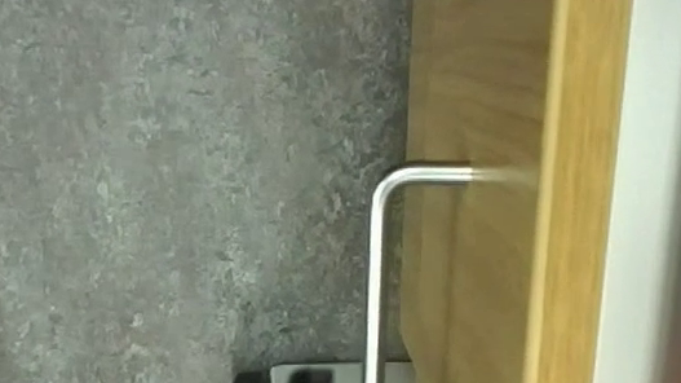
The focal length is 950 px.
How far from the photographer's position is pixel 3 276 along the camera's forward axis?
3.546 feet

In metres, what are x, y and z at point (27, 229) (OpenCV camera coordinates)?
(-0.347, 0.044, 1.074)

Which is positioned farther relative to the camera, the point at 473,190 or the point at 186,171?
the point at 186,171

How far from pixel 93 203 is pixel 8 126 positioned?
0.120 m

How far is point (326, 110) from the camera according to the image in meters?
1.073

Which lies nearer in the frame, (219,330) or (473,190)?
(473,190)

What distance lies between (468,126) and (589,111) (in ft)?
0.275

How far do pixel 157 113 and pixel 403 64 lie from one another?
27.7cm

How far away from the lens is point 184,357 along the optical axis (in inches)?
43.70

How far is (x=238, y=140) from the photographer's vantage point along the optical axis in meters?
1.072

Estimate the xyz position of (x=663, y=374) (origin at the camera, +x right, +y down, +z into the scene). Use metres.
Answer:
(0.130, 0.074, 0.372)

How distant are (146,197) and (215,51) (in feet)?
0.587

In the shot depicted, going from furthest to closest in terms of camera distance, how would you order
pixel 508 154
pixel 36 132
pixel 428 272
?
pixel 36 132, pixel 428 272, pixel 508 154

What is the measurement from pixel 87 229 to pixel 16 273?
0.095m

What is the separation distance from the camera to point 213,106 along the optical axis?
1.065 meters

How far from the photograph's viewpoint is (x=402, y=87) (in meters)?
1.073

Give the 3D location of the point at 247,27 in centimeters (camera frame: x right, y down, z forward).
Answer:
(-10.0, -17.5, 105.3)

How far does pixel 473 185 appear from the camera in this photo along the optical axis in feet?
0.935

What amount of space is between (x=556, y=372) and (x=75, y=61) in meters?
0.908

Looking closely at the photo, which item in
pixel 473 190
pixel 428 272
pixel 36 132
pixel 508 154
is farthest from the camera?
pixel 36 132

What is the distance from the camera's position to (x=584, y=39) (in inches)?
8.23

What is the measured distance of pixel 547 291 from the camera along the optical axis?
0.219 m

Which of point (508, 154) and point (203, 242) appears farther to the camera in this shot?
point (203, 242)
